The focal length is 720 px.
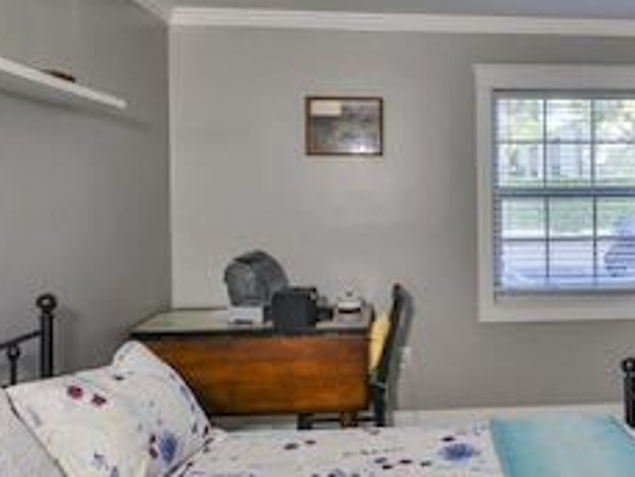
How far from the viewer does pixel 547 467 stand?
2008mm

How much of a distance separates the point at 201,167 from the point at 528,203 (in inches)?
73.5

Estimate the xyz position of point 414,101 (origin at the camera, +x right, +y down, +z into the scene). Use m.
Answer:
(0.58, -0.79, 4.06)

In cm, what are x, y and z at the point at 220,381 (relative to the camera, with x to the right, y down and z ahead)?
(-38, 62, 338)

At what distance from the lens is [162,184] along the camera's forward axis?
13.4ft

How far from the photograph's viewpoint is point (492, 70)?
3.98m

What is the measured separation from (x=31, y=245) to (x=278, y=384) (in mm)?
1186

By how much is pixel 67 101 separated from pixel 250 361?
1326 mm

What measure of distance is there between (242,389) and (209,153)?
144 cm

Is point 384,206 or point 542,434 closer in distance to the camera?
point 542,434

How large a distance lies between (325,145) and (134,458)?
93.4 inches

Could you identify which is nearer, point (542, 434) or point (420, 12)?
point (542, 434)

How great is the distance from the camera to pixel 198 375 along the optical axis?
339 centimetres

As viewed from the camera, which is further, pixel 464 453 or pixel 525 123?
pixel 525 123

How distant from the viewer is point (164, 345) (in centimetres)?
340

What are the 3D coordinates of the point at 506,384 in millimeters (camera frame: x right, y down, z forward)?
(1129, 848, 4129)

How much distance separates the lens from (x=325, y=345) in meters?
3.36

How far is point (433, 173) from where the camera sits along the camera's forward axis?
410cm

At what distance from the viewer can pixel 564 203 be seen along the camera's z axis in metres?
4.06

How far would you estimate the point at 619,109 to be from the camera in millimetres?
3990

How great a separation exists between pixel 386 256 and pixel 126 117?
1.53 m
